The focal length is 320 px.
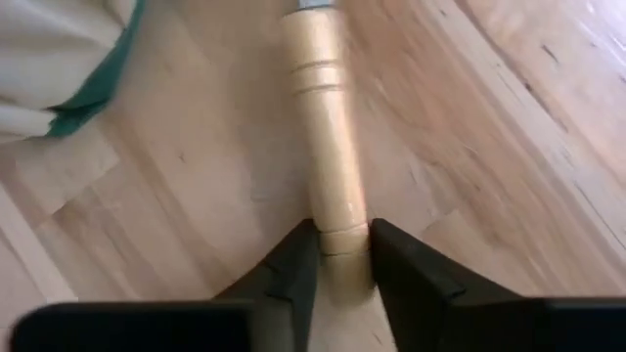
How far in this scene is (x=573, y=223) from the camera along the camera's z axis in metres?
0.101

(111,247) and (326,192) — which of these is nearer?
(326,192)

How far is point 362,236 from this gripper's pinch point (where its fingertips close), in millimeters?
16

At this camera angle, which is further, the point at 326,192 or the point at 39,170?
the point at 39,170

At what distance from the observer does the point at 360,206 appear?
94 mm

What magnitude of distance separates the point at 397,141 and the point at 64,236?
4.88 inches

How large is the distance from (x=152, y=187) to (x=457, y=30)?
0.386ft

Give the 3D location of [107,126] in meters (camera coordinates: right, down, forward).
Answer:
(-0.076, -0.018, 0.113)

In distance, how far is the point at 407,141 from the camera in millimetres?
106

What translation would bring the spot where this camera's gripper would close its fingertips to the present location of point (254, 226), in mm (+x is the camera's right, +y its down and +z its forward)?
(-32, -1, 0)

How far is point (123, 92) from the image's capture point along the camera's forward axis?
4.46 inches

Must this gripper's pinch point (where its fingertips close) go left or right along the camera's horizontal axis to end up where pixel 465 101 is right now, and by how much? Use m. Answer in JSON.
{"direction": "right", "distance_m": 0.038}

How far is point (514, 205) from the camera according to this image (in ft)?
0.337

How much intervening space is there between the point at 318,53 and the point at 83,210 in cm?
10.0

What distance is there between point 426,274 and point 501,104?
6.9 centimetres

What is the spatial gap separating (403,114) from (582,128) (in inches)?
2.26

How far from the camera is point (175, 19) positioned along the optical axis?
112 millimetres

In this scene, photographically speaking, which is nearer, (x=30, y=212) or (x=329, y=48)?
(x=329, y=48)

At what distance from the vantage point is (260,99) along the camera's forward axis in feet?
0.360

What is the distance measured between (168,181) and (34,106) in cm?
4.7

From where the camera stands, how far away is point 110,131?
0.113 meters

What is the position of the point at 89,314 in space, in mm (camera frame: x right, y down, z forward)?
(-25, 15, 34)

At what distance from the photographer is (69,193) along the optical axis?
0.114 metres

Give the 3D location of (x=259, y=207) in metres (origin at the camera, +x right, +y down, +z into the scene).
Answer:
(-0.020, 0.011, 0.109)

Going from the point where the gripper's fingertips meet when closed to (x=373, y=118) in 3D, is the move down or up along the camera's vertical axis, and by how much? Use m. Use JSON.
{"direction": "up", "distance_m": 0.038}
